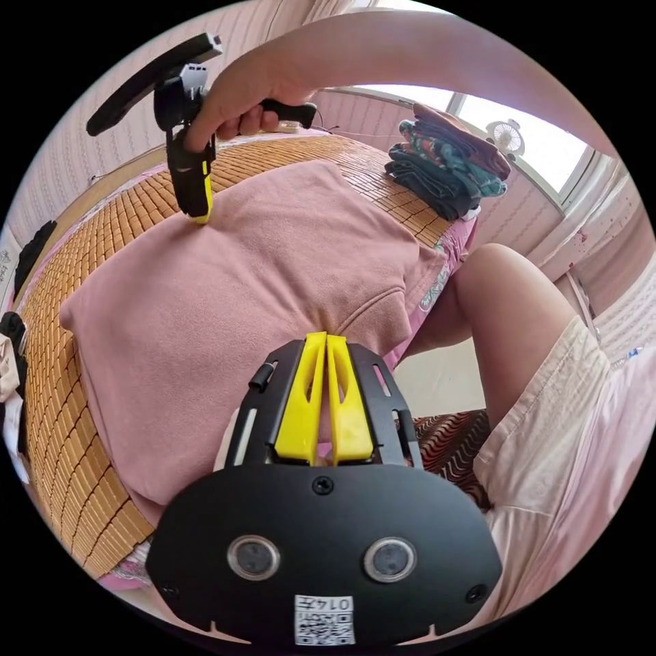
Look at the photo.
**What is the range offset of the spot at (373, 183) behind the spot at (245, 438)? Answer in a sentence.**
The offset in depth of the spot at (373, 183) relative to the spot at (245, 438) is 14 inches.

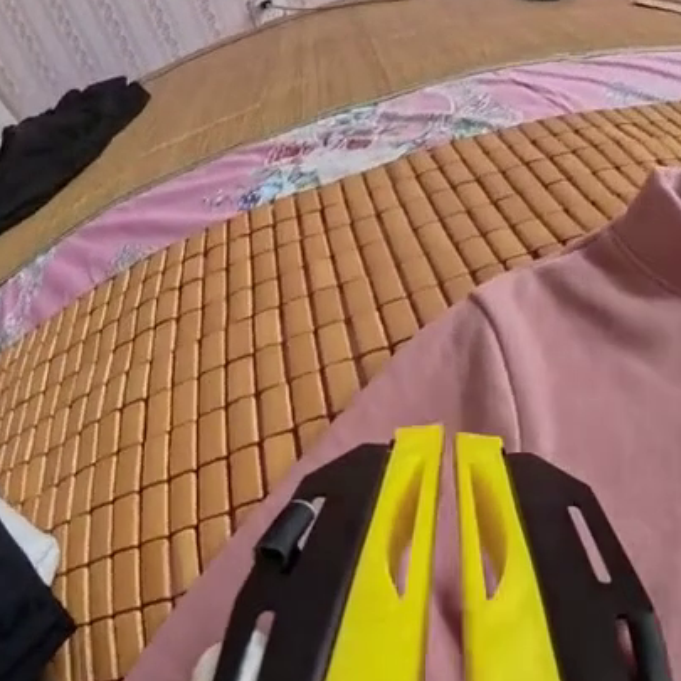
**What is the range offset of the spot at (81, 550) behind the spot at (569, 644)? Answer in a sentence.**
The offset in depth of the spot at (81, 550) relative to the spot at (569, 644) is 9 inches.

